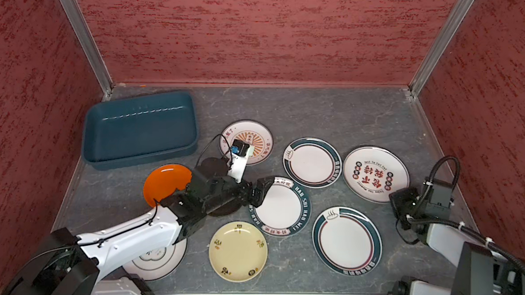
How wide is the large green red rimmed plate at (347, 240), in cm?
18.5
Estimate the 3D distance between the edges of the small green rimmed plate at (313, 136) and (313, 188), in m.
0.18
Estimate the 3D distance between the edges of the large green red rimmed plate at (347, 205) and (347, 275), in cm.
18.2
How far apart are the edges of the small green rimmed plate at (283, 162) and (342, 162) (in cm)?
18.7
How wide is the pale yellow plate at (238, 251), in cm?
15.5
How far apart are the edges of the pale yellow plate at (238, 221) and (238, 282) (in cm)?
15.0
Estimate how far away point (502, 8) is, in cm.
87.0
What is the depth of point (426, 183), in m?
0.75
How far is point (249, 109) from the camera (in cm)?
118.0
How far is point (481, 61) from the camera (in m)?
0.94
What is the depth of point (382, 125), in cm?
113.6
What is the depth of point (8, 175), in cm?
75.7
